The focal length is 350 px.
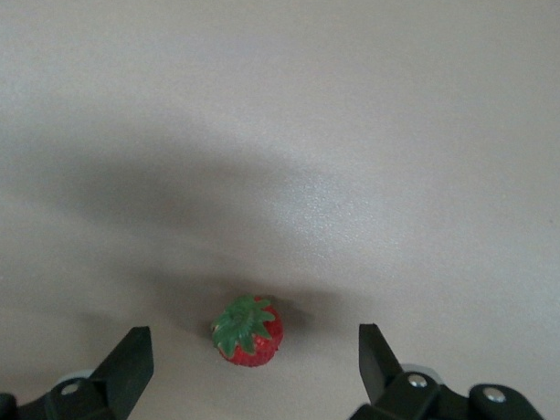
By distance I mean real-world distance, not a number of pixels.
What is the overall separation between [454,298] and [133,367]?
16.1cm

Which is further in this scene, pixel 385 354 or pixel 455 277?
pixel 455 277

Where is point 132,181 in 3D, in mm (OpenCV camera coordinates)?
(-71, -14, 169)

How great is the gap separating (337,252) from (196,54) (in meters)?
0.120

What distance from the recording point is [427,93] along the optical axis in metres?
0.183

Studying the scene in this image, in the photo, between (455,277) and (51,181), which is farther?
(455,277)

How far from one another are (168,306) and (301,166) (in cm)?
9.6

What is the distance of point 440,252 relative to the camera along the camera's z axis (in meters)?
0.189

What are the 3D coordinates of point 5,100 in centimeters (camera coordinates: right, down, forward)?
(-12.6, -5.0, 16.1)

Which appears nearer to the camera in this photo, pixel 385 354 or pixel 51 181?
pixel 385 354

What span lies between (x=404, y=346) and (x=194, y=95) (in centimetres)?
16.9

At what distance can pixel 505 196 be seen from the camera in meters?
0.191

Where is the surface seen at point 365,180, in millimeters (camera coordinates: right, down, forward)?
(44, -15, 182)

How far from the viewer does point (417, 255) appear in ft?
0.614

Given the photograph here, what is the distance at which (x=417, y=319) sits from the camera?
189mm

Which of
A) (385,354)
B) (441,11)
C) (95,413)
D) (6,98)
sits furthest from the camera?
(441,11)

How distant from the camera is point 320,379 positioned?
0.607 ft

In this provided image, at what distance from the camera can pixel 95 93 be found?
0.165 meters

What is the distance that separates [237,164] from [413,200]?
9.3cm

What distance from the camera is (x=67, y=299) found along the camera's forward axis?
0.553 feet

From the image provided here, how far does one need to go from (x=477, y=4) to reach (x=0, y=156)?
248mm

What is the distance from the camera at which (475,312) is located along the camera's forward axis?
7.58 inches

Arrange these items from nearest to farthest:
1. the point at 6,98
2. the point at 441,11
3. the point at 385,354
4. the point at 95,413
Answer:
the point at 95,413
the point at 385,354
the point at 6,98
the point at 441,11
